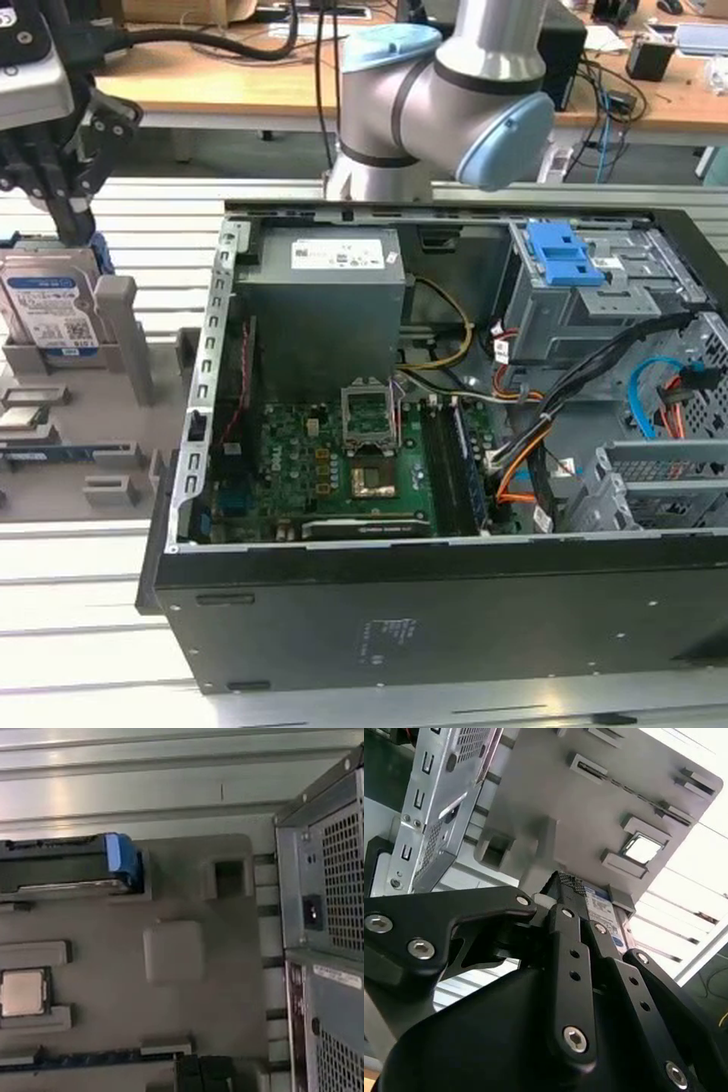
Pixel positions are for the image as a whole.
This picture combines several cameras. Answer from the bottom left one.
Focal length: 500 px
Next: the spot at pixel [82, 1010] or the holder plate at [184, 958], which is closer to the camera?
The holder plate at [184, 958]
The disk at [10, 861] or the small silver chip at [23, 993], farther from camera?
The small silver chip
Can you tell how far the spot at pixel [105, 994] is from the camera?
36.8 cm
Compared with the spot at pixel [87, 969], is the spot at pixel [350, 803] closer to the camera? Yes or no?
Yes
depth from camera for the spot at pixel [3, 957]
35.7 cm
What's the z-distance of the spot at pixel [135, 737] from the camera?
37.9 cm
What's the as-the-crow-flies distance from the holder plate at [184, 958] to the disk at [10, 861]?
9.2 cm
From the camera, how far is the spot at pixel [56, 924]?
36.5 cm
